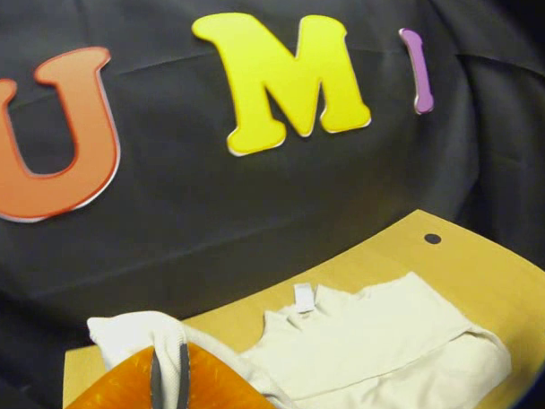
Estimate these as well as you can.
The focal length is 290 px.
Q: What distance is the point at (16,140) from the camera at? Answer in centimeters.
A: 30.1 cm
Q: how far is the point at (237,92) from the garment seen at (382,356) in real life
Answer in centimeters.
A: 53.3 cm
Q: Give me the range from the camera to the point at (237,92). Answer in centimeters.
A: 43.8 cm
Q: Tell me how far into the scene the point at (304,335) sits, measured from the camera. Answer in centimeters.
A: 46.6 cm
